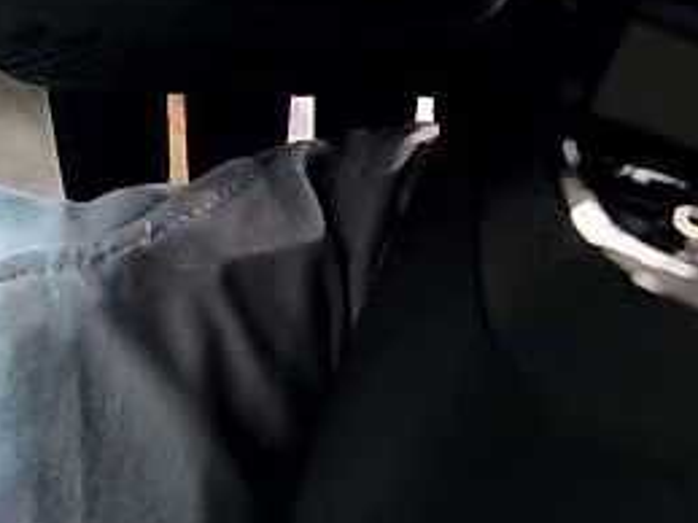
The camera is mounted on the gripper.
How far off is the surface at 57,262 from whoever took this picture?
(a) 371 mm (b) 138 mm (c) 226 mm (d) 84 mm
d
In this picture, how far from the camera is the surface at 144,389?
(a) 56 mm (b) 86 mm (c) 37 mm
b
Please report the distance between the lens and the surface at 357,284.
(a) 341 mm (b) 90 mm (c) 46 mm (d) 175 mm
b
